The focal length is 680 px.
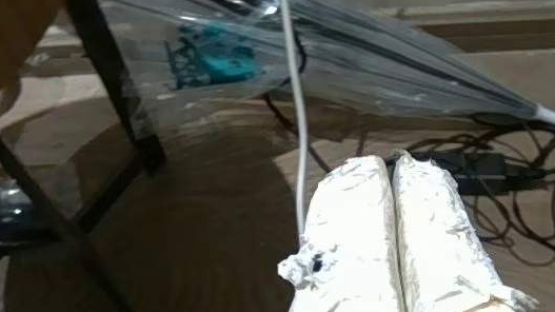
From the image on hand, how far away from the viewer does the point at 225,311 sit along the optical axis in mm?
789

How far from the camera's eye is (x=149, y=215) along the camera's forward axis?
0.877 metres

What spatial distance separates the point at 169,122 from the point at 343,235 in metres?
0.710

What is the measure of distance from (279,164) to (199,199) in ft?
0.377

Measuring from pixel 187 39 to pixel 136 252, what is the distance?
0.889 feet

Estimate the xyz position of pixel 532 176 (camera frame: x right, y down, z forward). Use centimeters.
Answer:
(31.0, 2.4, 80.7)

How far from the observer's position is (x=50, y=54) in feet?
3.205

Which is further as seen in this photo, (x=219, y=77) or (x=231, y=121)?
(x=231, y=121)

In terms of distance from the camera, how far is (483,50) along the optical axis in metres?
0.881

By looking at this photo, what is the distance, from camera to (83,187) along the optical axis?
0.896 metres

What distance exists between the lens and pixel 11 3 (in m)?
0.373

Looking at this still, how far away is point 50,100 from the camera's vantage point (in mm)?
990

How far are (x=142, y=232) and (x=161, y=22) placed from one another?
0.264m

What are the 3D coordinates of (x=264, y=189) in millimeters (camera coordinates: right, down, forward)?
(-16, 44, 886)

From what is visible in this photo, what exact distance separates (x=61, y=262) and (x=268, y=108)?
34.3cm

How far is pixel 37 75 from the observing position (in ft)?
3.333

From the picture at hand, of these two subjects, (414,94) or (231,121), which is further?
(231,121)

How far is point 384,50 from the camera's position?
2.535 ft

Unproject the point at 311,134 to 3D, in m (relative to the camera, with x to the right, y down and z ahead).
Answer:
(0.044, -0.028, 0.899)

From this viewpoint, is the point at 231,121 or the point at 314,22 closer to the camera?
the point at 314,22

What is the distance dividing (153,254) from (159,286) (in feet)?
0.148
